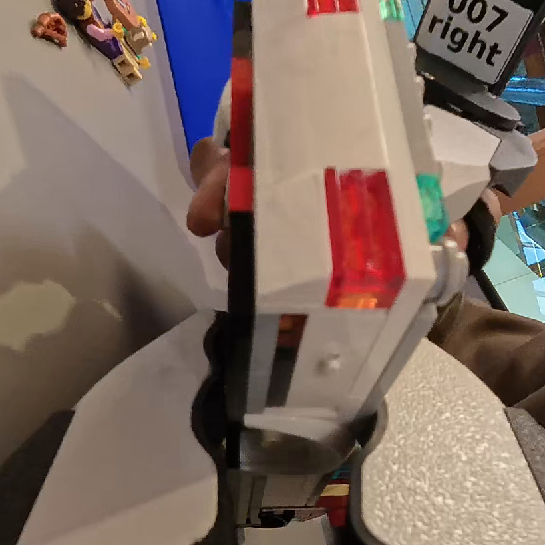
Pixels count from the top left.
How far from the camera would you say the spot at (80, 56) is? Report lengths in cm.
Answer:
About 26.8 centimeters from the camera.
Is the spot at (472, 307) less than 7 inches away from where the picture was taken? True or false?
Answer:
False
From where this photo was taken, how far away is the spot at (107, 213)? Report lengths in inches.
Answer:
The spot at (107, 213) sits about 8.9 inches away.
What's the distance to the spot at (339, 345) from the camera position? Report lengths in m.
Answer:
About 0.068 meters.
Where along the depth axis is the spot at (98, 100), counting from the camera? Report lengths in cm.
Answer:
Roughly 26.5 centimeters from the viewpoint.
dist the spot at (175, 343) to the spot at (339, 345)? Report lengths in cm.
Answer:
5.2 centimeters or so.
